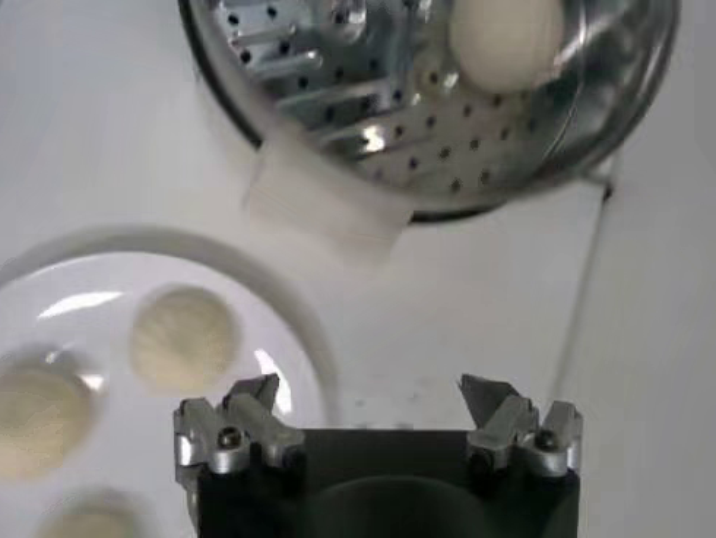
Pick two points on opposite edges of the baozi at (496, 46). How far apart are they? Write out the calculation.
Actual span ≈ 6.9 cm
Edge pixels: (450, 46), (558, 46)
Span in the image = 558 - 450 = 108 px
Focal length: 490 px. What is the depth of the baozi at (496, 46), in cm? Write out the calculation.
Distance = focal length * actual span / span in the image = 490 * 6.9 / 108 = 31.3 cm
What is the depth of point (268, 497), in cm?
13.4
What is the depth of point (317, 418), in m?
0.42
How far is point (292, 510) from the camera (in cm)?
12.8
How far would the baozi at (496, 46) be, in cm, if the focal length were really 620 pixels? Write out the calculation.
Distance = focal length * actual span / span in the image = 620 * 6.9 / 108 = 39.6 cm
